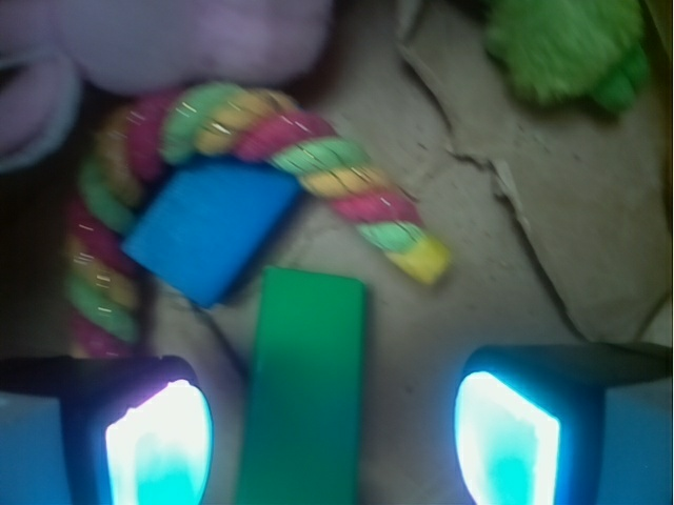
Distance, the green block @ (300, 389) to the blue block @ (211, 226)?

Approximately 5.4 cm.

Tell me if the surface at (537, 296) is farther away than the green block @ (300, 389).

Yes.

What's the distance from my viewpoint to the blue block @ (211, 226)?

Approximately 10.1 cm.

